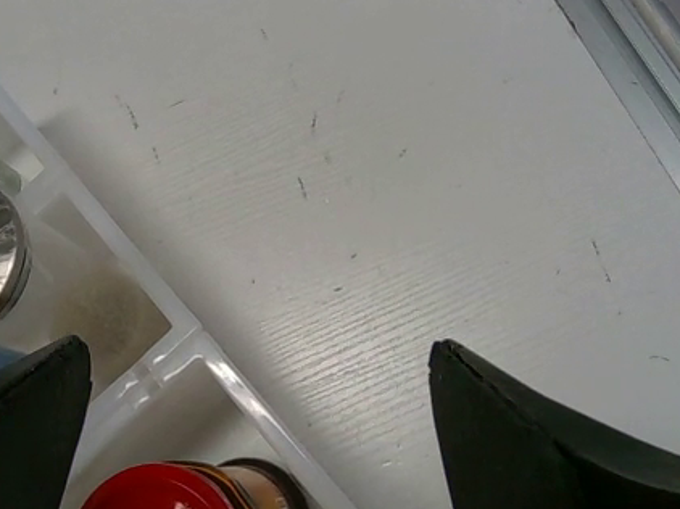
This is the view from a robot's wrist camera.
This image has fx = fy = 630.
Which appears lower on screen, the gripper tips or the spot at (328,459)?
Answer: the spot at (328,459)
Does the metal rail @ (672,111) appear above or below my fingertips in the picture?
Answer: above
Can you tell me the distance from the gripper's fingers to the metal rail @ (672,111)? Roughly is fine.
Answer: around 13 in
